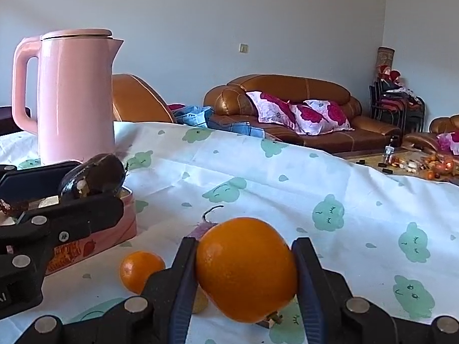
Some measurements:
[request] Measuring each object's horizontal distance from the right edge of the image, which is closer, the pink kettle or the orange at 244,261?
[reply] The orange
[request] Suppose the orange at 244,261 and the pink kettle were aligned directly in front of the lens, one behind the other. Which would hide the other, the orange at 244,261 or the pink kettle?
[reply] The orange
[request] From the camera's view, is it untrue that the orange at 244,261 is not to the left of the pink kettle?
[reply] No
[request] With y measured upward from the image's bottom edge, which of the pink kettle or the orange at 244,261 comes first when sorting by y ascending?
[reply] The orange
